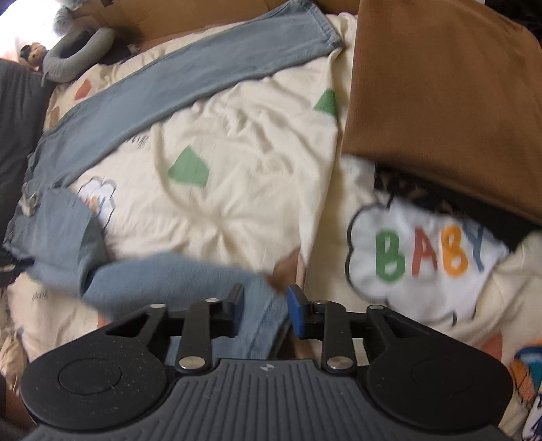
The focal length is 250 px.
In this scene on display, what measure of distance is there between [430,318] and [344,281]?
9.2 centimetres

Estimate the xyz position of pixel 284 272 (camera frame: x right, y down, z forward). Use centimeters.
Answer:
(1.5, 3.8, 23.7)

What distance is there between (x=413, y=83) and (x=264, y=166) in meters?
0.181

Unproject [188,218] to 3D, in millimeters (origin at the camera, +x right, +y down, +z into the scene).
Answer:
(-93, -16, 285)

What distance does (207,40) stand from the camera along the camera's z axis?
41.6cm

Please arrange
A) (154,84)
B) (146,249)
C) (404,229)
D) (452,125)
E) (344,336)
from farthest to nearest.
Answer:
(154,84) → (146,249) → (404,229) → (452,125) → (344,336)

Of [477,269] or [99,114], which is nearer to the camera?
[477,269]

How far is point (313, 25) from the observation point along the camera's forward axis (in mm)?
325

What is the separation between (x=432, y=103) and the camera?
0.507 ft

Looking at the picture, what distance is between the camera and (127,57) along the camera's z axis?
582 mm

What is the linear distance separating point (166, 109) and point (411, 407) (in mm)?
463

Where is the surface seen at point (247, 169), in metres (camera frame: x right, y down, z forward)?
(-0.025, -0.072, 0.286)

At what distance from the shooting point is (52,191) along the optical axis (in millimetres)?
433

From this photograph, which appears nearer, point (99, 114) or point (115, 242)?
point (115, 242)

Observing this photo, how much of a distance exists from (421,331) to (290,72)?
364mm

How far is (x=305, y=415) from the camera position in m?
0.041

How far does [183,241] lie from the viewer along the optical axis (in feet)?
0.912

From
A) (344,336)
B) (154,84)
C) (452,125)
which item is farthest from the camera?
(154,84)

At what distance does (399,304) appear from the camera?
0.202 meters

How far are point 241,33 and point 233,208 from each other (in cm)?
38.5

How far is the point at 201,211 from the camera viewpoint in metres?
0.287

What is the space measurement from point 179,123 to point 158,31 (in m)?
0.555

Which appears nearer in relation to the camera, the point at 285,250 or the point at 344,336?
the point at 344,336
